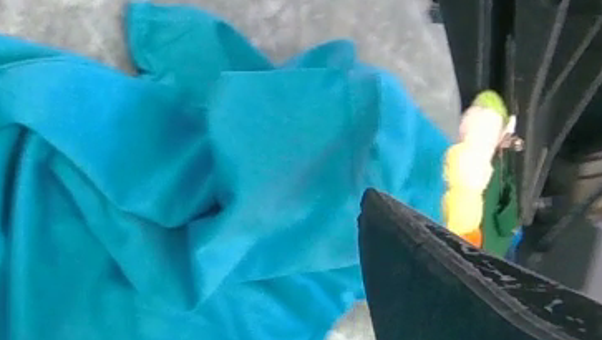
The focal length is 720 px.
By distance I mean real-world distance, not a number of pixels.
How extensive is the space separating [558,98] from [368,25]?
269 mm

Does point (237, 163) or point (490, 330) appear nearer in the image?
point (490, 330)

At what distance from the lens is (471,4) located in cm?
25.2

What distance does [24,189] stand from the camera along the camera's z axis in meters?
0.308

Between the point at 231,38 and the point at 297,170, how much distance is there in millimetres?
139

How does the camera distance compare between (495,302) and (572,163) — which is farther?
(572,163)

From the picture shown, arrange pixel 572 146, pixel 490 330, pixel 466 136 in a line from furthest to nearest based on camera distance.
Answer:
pixel 572 146, pixel 466 136, pixel 490 330

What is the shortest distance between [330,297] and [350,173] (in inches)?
5.07

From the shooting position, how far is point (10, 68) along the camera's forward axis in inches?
12.50

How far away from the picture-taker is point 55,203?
0.334 metres

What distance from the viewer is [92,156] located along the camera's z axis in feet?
1.083

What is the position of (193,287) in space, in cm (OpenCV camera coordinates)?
(-5.3, 5.7, 34.7)

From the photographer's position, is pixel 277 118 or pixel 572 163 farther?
pixel 572 163

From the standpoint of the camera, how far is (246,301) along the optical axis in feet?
1.296

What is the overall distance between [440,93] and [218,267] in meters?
0.278

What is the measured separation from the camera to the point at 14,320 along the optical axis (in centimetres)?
29.6

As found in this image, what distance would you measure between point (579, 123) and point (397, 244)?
507 mm

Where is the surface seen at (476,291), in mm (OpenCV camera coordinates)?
(22, 15, 97)

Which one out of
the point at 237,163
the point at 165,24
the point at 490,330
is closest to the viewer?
the point at 490,330

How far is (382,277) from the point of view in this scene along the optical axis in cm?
13.5

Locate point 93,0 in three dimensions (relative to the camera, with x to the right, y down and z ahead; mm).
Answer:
(-118, -96, 389)

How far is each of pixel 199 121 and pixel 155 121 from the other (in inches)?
1.23

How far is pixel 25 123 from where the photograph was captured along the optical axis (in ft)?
1.007
